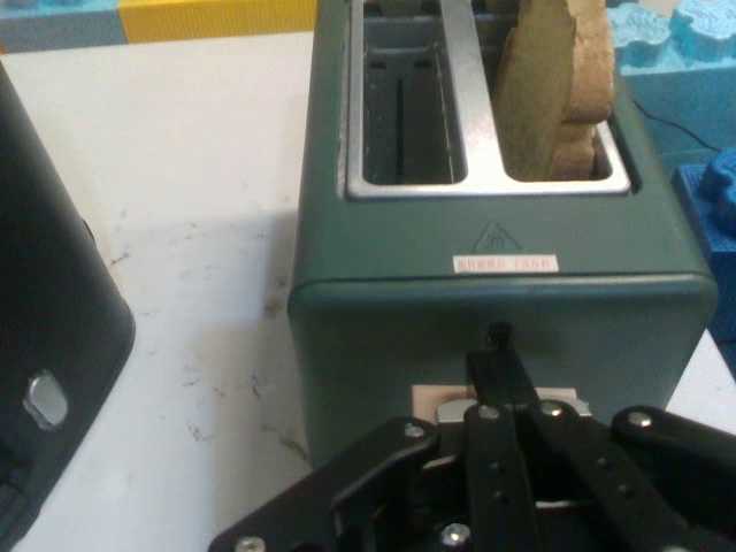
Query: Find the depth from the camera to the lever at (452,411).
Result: The camera is 15.4 cm from the lever at (452,411).
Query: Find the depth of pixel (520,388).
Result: The camera is 15.7 cm from pixel (520,388).
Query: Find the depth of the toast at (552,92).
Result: The camera is 24.5 cm from the toast at (552,92).
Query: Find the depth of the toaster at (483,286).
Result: The camera is 20.6 cm from the toaster at (483,286).
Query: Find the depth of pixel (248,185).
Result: The camera is 48.8 cm from pixel (248,185).
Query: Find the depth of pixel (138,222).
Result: The camera is 46.5 cm from pixel (138,222).
